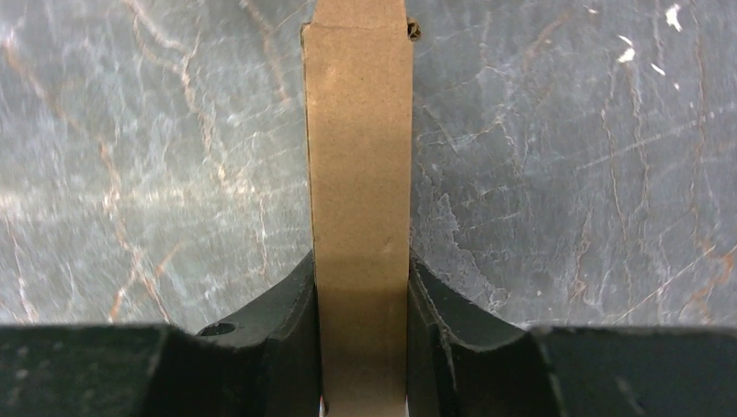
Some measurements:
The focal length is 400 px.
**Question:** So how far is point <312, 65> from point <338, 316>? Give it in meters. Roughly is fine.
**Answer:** 0.06 meters

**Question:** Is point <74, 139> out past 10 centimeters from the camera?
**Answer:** yes

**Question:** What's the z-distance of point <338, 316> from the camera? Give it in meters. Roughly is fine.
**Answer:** 0.10 meters

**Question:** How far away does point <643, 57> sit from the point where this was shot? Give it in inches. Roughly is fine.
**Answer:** 7 inches

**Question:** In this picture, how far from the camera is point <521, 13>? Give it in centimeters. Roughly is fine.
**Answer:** 17 centimeters

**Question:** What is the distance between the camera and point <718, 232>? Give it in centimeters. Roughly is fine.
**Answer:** 21 centimeters

